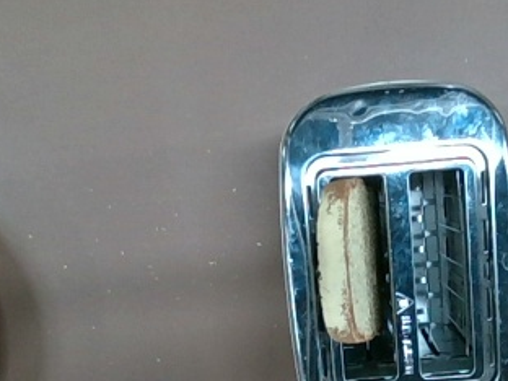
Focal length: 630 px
Input: The camera is staying still. Which way should the bread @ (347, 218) move so it's centred from side to side in the photo?
(a) left
(b) right
Output: a
Input: Is the width of the bread over 2 centimeters?
(a) No
(b) Yes
Output: b
